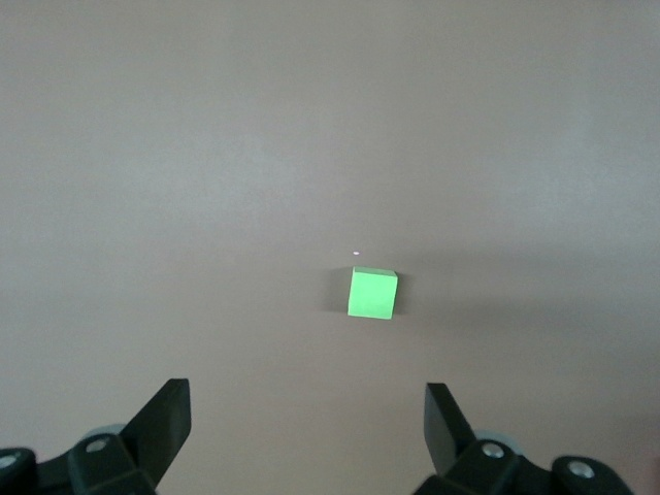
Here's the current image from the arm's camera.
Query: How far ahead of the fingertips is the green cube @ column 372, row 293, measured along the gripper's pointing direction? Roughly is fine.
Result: ~38 cm
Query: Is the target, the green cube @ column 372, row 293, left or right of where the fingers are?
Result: Right
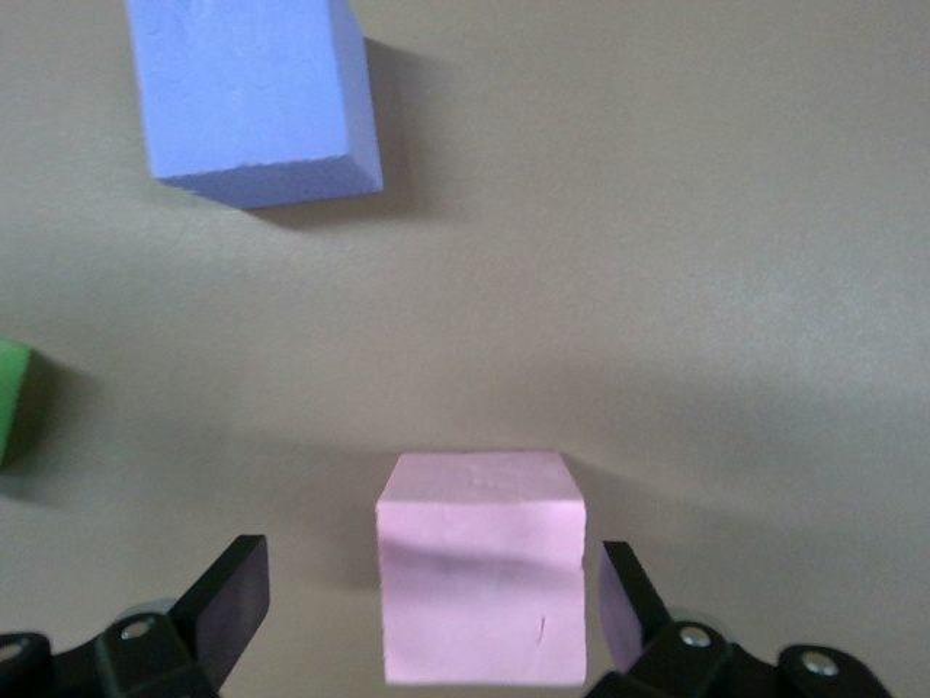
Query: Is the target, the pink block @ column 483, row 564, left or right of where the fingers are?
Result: Right
